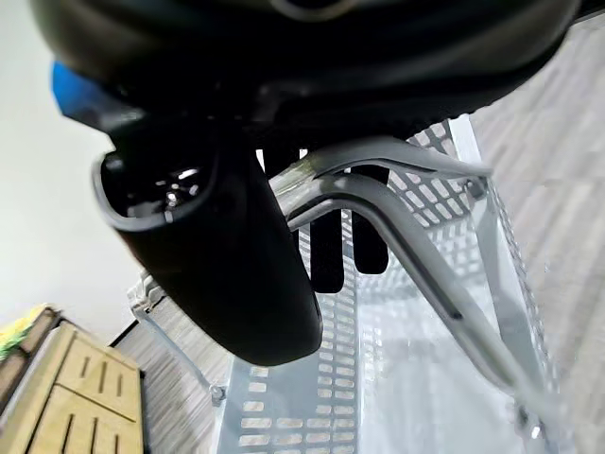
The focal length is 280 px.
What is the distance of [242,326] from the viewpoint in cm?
7.1

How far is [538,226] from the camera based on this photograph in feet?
2.739

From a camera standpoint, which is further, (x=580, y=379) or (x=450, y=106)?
(x=580, y=379)

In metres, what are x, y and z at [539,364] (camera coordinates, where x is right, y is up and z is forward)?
(0.113, -0.061, 0.134)

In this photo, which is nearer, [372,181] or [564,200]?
[372,181]

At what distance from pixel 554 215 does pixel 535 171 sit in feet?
0.849

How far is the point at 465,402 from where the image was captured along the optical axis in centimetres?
27.0

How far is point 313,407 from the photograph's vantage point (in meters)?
0.279

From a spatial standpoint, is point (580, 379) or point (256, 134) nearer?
point (256, 134)

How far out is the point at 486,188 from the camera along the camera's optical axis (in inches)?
7.01

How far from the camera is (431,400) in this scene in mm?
287

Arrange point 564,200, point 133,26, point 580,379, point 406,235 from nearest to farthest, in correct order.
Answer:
point 133,26 → point 406,235 → point 580,379 → point 564,200

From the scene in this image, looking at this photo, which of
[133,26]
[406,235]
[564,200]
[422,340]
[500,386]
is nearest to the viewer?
[133,26]

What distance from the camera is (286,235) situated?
6.8cm

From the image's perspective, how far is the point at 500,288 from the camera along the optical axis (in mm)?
153

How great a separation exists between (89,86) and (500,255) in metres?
0.194

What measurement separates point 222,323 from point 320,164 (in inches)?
1.92

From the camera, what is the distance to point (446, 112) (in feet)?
0.205

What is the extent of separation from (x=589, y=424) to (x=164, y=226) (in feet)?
2.492

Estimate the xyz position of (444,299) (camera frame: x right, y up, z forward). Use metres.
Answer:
(0.042, -0.019, 0.083)

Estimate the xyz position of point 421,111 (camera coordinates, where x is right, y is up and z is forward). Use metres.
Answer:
(0.026, 0.027, 0.062)

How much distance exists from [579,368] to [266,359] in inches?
29.84

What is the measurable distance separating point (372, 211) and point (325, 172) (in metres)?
0.017
